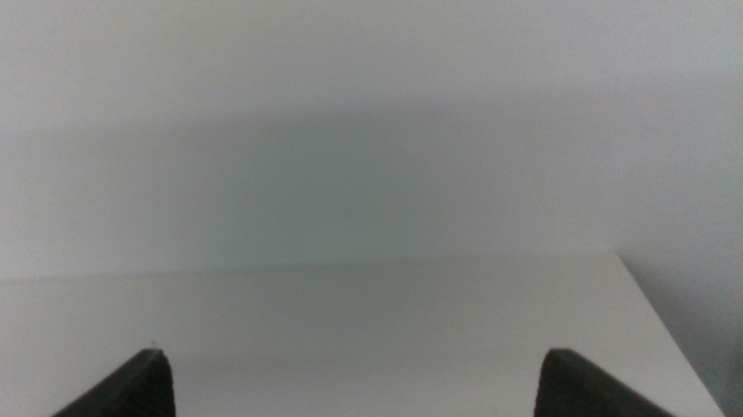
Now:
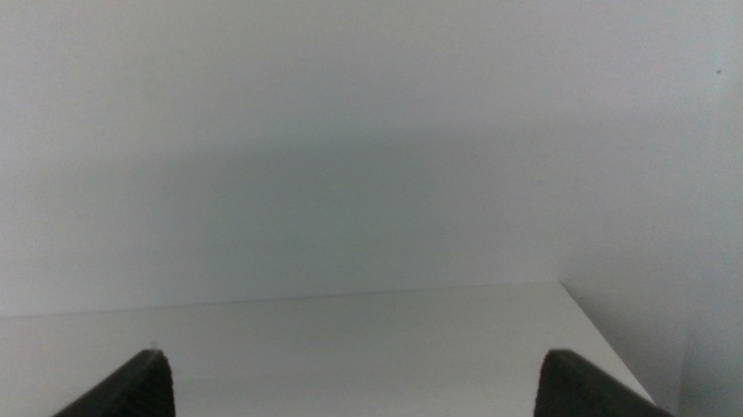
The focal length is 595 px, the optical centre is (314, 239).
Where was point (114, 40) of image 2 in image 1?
out of view
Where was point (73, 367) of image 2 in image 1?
[83, 340]
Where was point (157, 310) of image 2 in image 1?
[166, 276]
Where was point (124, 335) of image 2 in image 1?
[134, 305]
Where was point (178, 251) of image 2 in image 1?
[186, 217]
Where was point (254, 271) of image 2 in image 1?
[264, 238]
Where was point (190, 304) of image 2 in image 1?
[200, 269]
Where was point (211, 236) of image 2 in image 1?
[220, 203]
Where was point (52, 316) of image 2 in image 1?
[59, 279]
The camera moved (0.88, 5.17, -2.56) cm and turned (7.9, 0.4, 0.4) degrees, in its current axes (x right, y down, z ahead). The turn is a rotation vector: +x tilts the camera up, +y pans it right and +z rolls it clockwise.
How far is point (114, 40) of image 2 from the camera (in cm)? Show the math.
Same point in image 1: out of view, so can't triangulate
Depth by eye: about 58.6 cm
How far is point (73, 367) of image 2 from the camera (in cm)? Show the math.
Same point in image 1: (83, 340)
Lens distortion: small
With the camera's turn undone = (83, 340) rotated by (-7.9, -0.4, -0.4) degrees = (71, 429)
Shift in y = 429 - 367 = 62 px
Pixels from centre = 429 - 239 = 190 px
Depth = (focal length * move down - pixels from centre * move ahead) / shift = (595 * 5.17 - 190 * (-2.56)) / 62 = (3076.15 - (-486.4)) / 62 = 3562.55 / 62 = 57.5 cm
